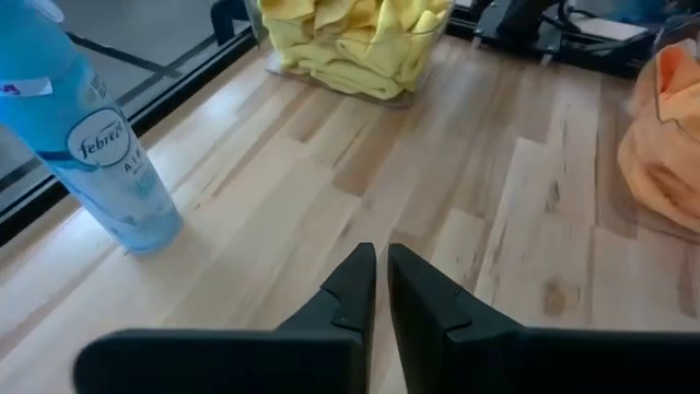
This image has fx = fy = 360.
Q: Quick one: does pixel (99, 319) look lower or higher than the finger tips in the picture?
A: Lower.
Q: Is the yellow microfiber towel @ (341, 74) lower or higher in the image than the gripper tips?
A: Higher.
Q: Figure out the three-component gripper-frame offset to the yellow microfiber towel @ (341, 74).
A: Left: 1.0in / up: 2.0in / forward: 15.7in.
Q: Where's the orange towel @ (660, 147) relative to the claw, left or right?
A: Right.
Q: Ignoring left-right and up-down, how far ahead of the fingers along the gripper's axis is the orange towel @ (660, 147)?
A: 9.1in.
